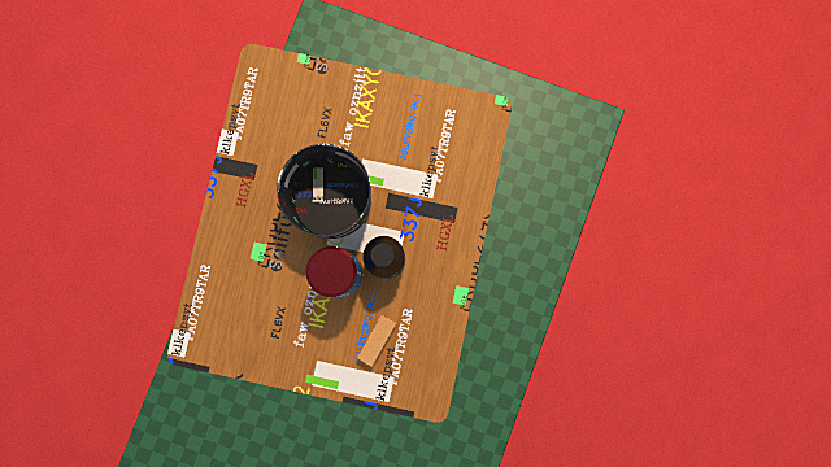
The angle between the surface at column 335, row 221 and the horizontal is 0 deg.
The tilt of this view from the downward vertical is 5 deg.
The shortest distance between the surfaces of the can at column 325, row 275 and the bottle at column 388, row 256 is 0.8 cm.
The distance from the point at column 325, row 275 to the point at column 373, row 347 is 15.3 cm.
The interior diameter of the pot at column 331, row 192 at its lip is 12.0 cm.
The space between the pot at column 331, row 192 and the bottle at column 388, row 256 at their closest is 2.8 cm.
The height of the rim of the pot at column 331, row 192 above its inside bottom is 10.3 cm.
